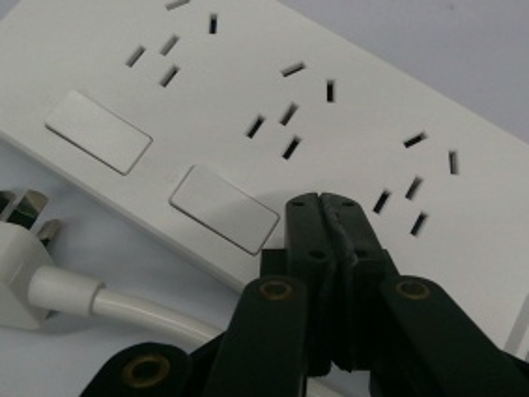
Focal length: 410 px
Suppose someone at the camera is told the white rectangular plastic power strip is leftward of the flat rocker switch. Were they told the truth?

no

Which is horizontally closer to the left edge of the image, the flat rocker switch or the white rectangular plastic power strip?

the flat rocker switch

